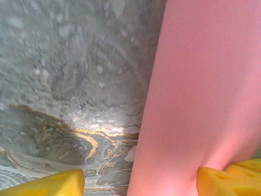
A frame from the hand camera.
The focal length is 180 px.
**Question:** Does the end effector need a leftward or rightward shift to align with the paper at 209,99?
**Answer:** right

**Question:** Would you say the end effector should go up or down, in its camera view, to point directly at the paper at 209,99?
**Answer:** up

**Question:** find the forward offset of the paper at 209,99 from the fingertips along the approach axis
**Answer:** ~1.0 centimetres

